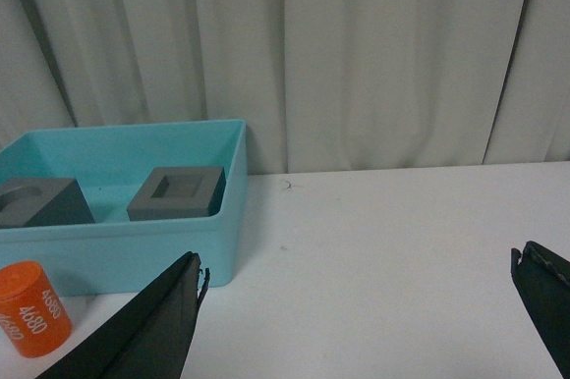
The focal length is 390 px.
Input: Which way, left or right in the image, would the cylinder located at (x=31, y=315) be shoved if the square-recess cube located at (x=176, y=191) were pushed straight into it?
Output: Left
Input: From the viewpoint of someone looking back toward the camera, is the cylinder located at (x=31, y=315) right of the square-recess cube located at (x=176, y=191)?
Output: Yes
